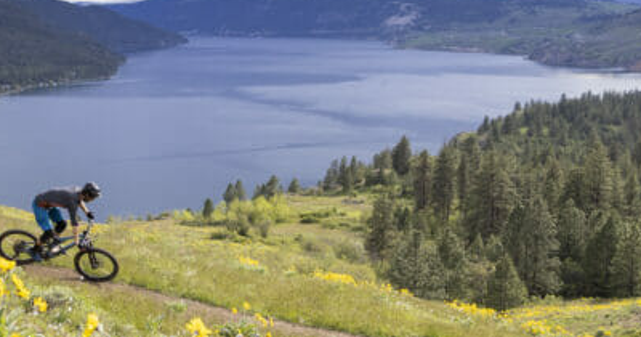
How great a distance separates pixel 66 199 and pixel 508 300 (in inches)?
2082

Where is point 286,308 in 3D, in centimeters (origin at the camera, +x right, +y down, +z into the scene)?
(-86, 328, 1495)

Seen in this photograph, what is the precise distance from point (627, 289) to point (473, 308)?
175 ft

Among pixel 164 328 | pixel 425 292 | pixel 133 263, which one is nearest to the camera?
pixel 164 328

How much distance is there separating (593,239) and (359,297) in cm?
6593

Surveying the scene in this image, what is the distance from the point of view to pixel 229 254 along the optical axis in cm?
2550

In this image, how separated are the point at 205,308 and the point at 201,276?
2.55 metres

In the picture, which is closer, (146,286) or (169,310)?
(169,310)

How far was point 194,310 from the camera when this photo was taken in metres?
12.8

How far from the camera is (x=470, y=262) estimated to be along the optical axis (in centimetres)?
7031

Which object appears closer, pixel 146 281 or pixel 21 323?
pixel 21 323

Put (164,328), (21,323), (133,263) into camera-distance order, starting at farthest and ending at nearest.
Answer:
(133,263) > (164,328) > (21,323)

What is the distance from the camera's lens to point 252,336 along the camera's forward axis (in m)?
10.7

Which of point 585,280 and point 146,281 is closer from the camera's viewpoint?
point 146,281

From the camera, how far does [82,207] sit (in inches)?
520

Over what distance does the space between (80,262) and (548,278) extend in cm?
6913

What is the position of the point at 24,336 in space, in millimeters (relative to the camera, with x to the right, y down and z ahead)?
(-3044, 1730, 6233)

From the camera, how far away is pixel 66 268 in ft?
46.7

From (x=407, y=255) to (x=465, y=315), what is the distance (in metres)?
43.6

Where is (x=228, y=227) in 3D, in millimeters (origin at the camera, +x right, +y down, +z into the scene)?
(-10792, 6759, 72443)

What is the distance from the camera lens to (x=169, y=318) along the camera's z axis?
11.0 meters

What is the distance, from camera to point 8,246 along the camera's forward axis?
14.0 meters

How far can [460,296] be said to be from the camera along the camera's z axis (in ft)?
198
